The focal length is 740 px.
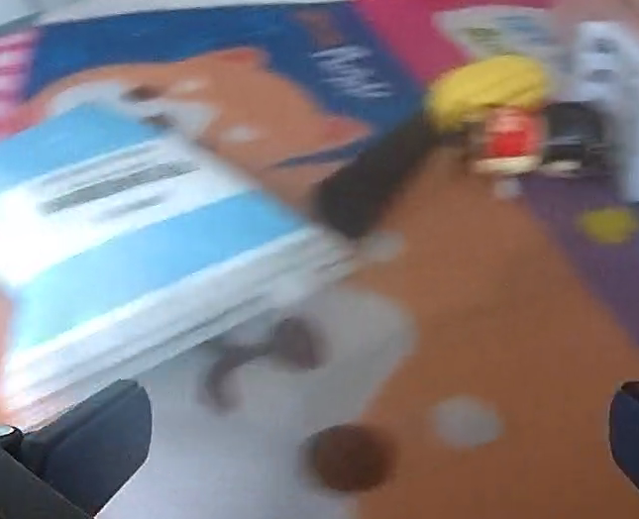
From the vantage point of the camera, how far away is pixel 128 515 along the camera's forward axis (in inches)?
6.53

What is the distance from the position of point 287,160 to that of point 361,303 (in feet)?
0.289

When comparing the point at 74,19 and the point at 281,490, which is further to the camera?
the point at 74,19

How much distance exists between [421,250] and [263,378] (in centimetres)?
7.5

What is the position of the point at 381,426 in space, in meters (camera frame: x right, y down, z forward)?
(0.016, 0.043, 0.187)

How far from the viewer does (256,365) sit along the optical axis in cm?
20.5

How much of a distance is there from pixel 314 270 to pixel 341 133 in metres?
0.119

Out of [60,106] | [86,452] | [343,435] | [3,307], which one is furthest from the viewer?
[60,106]

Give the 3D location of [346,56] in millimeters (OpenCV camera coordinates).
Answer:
(13, -105, 375)

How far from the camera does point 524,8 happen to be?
0.439 meters

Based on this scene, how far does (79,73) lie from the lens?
1.179ft

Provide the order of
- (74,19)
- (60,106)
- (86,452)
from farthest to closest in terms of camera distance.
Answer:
(74,19), (60,106), (86,452)

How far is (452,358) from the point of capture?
205mm

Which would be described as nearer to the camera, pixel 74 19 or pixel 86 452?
pixel 86 452

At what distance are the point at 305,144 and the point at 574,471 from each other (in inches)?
7.06

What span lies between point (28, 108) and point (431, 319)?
0.224m

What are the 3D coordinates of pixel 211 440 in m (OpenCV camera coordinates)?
(-0.028, 0.046, 0.185)

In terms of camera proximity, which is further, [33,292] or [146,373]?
[146,373]

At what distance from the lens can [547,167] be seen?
0.265m

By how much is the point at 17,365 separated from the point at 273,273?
7.2cm

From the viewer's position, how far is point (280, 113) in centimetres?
32.6

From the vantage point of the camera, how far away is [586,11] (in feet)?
1.092

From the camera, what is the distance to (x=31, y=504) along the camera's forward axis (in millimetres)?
79
